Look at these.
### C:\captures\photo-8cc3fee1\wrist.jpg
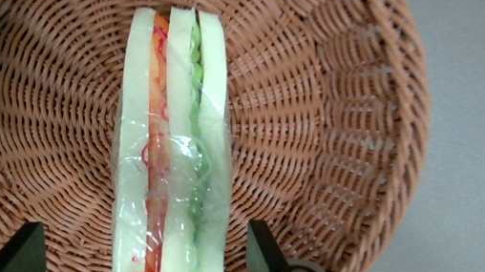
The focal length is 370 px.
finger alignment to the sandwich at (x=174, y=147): right by 0.1 inches / up by 1.5 inches
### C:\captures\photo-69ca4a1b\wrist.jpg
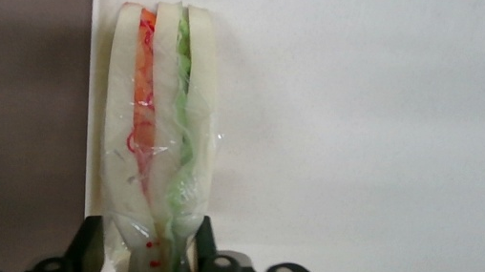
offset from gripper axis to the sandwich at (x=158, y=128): left by 0.1 inches / up by 2.0 inches
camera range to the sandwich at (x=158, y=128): 5.6 inches
